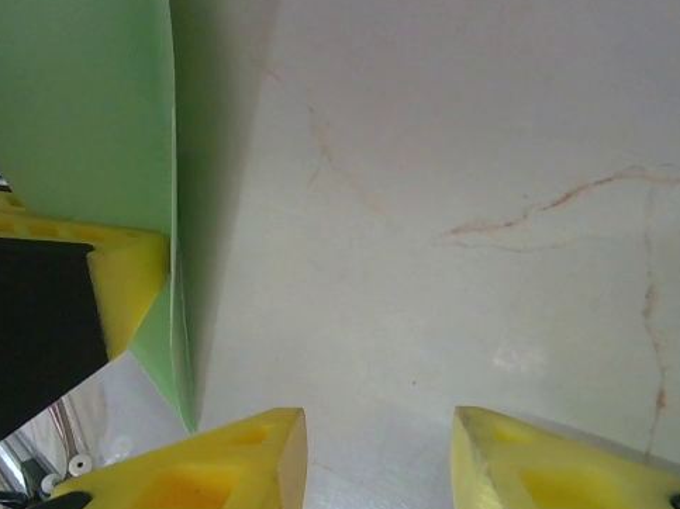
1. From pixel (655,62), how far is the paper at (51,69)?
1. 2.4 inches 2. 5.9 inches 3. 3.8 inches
2
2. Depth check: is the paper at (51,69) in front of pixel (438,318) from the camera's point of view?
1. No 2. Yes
1
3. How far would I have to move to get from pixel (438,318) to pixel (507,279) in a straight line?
0.8 inches
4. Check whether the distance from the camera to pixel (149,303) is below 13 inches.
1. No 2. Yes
2
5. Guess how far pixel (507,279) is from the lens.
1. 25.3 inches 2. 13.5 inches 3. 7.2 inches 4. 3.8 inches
4
